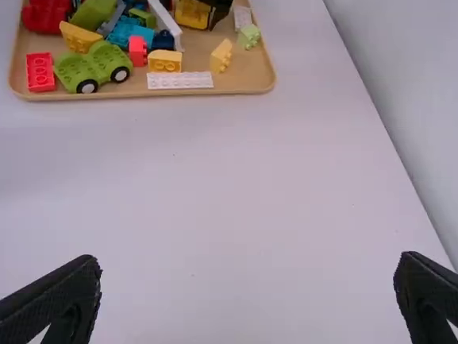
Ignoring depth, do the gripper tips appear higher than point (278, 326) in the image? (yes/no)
Yes.

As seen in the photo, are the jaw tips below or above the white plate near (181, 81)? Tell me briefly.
In the photo, the jaw tips are below the white plate near (181, 81).

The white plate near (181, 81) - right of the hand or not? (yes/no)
no

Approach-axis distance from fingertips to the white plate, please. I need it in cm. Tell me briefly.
Approx. 39.6 cm.

